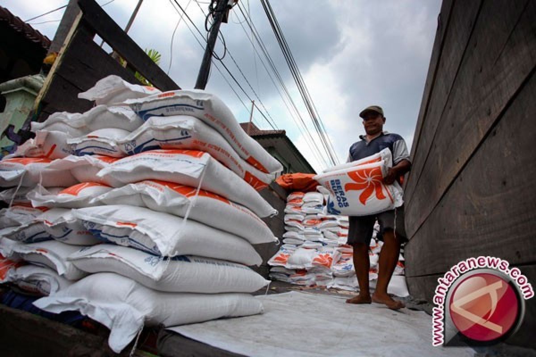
[INFO] closer to viewer the white sack with orange design seen at (196,207) vs the surface at (137,300): The surface at (137,300).
[INFO] the white rice sack seen at (169,270) z-depth: 1.16 m.
[INFO] estimated depth of the surface at (127,218): 1.26 m.
[INFO] lens-to-surface at (166,244) distance: 1.16 m.
[INFO] d(the surface at (137,222), the white rice sack seen at (169,270)): 0.23 m.
[INFO] the surface at (137,222) camera distance: 1.24 m.
